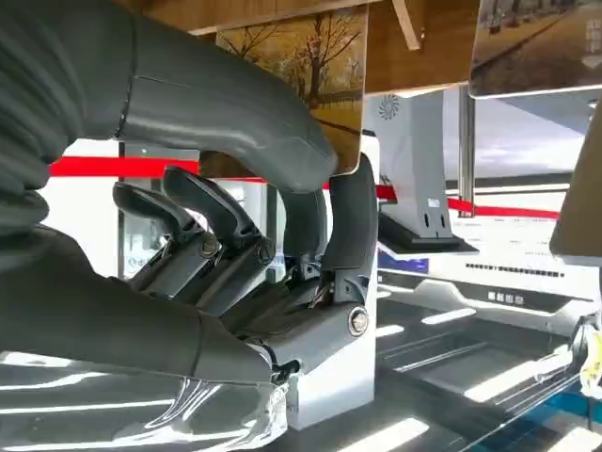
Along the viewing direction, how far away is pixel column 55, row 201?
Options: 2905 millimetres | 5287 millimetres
2905 millimetres

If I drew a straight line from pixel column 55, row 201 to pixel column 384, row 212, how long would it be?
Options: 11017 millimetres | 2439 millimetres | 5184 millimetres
2439 millimetres

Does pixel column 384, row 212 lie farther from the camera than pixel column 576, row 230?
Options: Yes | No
Yes

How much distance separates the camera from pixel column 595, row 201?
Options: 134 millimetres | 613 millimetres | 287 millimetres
134 millimetres

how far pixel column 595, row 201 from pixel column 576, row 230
12 millimetres

